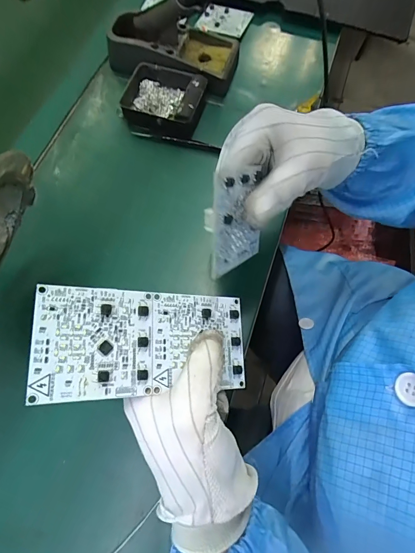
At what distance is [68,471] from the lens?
0.294 metres

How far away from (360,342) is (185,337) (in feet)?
0.453

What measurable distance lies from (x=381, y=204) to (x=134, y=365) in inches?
10.71

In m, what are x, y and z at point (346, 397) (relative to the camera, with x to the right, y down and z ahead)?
(0.099, 0.086, 0.237)

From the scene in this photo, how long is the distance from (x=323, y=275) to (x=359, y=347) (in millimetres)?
272

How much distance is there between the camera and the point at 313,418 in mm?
314

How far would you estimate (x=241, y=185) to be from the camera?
0.745 feet

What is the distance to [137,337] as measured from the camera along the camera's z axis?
0.215 metres

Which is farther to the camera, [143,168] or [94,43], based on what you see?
[94,43]

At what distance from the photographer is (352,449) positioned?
0.216 meters

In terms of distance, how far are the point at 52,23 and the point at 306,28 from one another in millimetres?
426

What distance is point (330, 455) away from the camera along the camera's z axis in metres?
0.225

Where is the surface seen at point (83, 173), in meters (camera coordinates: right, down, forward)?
(-0.153, -0.127, 0.409)

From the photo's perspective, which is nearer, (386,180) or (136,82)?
(386,180)

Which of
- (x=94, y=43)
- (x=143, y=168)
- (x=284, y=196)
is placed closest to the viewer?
(x=284, y=196)

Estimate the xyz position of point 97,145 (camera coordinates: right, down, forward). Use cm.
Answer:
(-13.9, -16.6, 42.0)

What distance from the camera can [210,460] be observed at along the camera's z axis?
0.188 metres

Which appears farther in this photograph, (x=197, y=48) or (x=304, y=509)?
(x=197, y=48)

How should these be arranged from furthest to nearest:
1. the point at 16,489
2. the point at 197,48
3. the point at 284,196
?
the point at 197,48, the point at 16,489, the point at 284,196

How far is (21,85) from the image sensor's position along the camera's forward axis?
2.125ft

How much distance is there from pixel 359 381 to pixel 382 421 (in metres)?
0.029

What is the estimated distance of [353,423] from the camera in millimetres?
224

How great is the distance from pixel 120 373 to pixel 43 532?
0.185 metres
